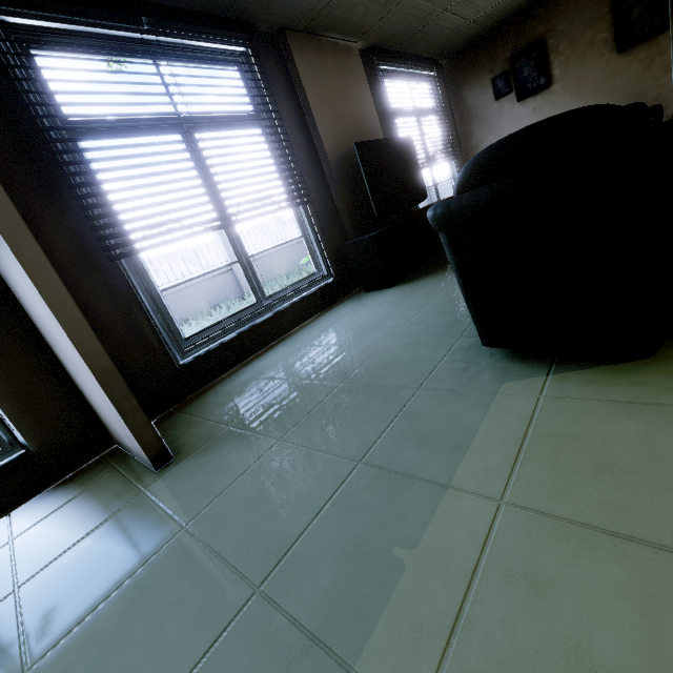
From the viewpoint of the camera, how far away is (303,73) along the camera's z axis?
361 centimetres

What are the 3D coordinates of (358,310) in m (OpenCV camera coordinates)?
(0.21, -0.25, 3.28)

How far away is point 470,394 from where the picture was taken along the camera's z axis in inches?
54.8

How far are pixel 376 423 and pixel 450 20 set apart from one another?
19.7 ft

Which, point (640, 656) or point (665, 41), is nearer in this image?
point (640, 656)

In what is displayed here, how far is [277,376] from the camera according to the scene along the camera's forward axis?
2404 mm

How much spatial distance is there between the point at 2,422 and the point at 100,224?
1.34 meters

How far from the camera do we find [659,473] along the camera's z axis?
826 mm

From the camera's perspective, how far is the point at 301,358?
2.59 m

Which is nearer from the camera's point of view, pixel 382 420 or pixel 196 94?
pixel 382 420

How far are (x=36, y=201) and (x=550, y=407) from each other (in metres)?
2.96

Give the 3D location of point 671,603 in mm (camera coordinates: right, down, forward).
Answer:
(606, 482, 609)

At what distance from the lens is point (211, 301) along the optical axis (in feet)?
31.0

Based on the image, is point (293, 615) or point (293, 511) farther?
point (293, 511)

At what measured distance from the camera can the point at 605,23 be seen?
4.93 m

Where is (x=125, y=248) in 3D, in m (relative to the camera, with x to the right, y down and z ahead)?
(-1.50, -0.62, 2.39)

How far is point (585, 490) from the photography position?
85 centimetres

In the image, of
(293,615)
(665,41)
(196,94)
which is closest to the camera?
(293,615)

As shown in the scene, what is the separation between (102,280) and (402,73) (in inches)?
208

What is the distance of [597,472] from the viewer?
885 mm

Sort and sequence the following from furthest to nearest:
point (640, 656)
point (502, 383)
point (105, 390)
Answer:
point (105, 390) → point (502, 383) → point (640, 656)

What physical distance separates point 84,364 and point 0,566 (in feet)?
3.06

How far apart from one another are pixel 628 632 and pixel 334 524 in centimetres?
69
